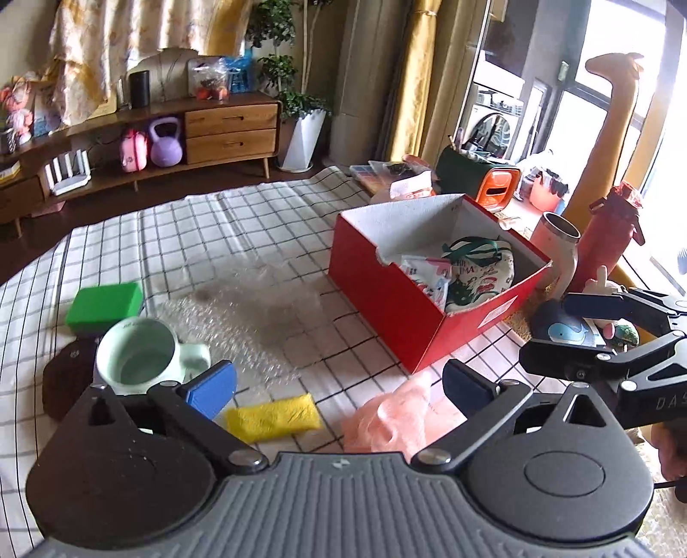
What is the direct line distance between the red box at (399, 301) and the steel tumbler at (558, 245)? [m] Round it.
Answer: 0.35 m.
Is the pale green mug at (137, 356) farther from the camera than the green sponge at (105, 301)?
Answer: No.
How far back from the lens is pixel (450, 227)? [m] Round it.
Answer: 0.58 m.
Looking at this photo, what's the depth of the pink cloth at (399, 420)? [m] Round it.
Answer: 0.23 m.
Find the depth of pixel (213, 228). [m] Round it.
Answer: 0.53 m.
